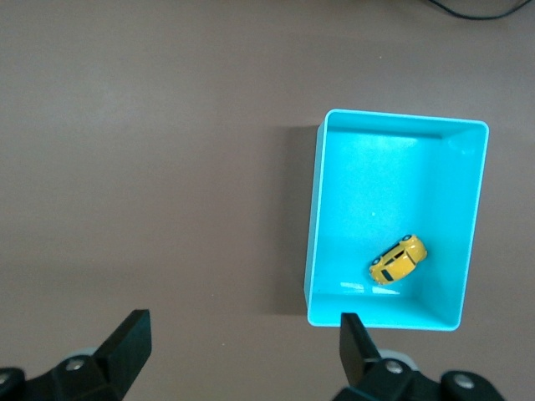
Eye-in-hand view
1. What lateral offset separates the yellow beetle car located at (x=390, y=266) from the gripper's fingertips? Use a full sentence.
The left-right offset of the yellow beetle car located at (x=390, y=266) with respect to the end effector is 22.0 cm right.
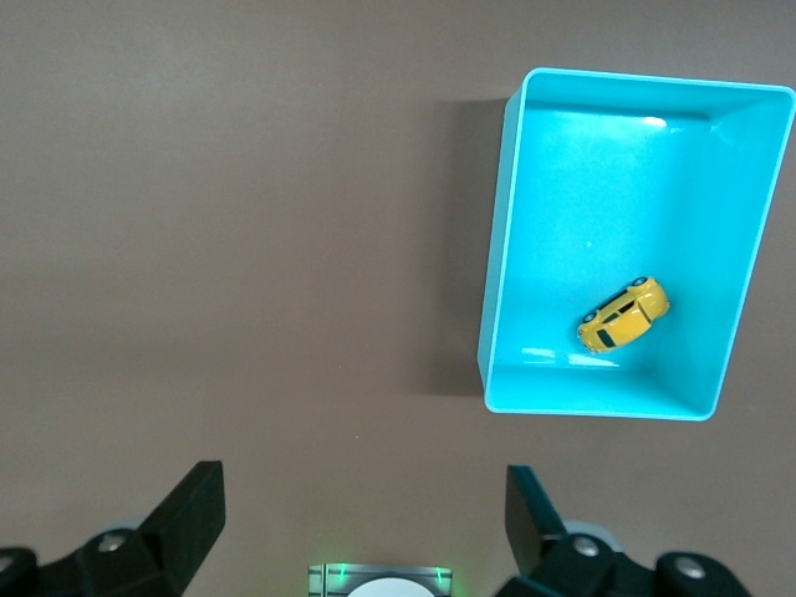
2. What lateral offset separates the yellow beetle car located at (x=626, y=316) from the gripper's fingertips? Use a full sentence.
The left-right offset of the yellow beetle car located at (x=626, y=316) with respect to the end effector is 26.2 cm right.
